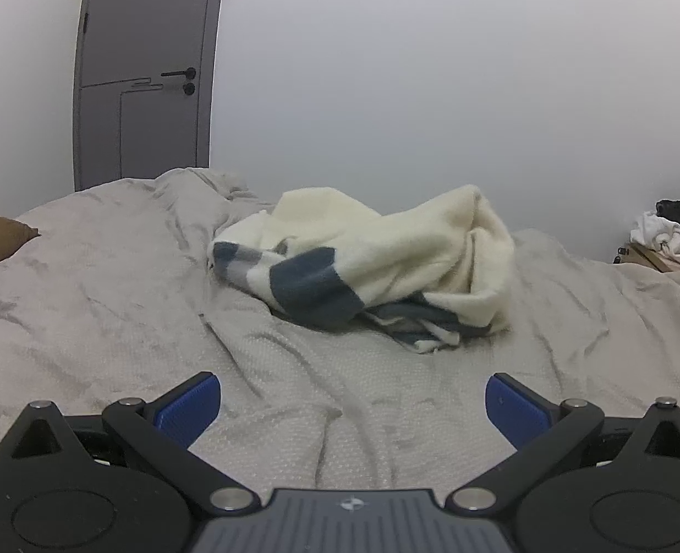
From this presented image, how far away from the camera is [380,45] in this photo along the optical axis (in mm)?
1094

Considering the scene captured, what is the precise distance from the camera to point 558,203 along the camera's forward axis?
1.064 metres

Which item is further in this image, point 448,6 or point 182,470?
point 448,6

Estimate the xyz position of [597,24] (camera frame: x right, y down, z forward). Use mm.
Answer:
(722, -721, 830)

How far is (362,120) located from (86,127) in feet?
4.875

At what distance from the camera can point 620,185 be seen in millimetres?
977

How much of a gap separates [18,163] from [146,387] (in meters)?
1.853

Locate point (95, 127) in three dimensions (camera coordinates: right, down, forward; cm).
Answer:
(-121.9, -74.1, 169.0)

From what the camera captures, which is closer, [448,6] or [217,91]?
[448,6]

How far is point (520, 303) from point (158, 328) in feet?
1.497

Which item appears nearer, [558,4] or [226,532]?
[226,532]

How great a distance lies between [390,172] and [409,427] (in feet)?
3.386

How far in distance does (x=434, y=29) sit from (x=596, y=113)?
1.723ft

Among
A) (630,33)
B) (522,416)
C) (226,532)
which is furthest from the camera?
(630,33)

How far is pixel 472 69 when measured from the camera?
1020mm

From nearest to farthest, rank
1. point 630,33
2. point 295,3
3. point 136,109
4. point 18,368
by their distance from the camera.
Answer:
1. point 18,368
2. point 630,33
3. point 295,3
4. point 136,109

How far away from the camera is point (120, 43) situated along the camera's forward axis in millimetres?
1459

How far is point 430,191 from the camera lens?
119.4 centimetres

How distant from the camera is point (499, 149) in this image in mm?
1075

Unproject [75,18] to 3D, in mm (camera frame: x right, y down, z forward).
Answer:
(-1315, -1272, 1409)

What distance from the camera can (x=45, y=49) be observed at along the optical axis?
1.339 metres

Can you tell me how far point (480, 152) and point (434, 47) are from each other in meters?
0.339

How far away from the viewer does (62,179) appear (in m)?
1.737
